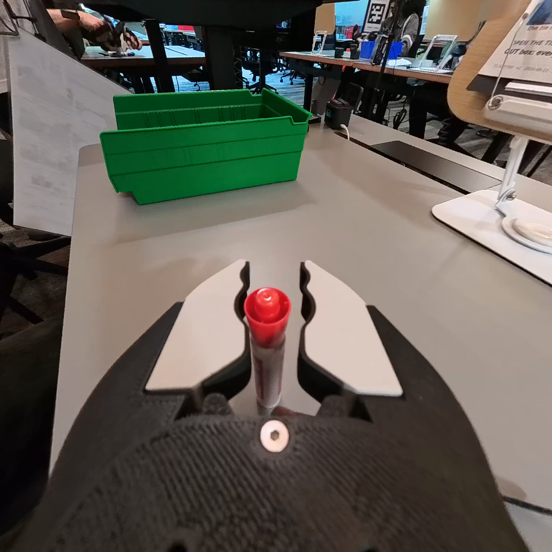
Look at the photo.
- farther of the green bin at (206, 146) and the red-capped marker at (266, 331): the green bin
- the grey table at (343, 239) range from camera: 0.308 m
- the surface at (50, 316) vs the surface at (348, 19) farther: the surface at (348, 19)
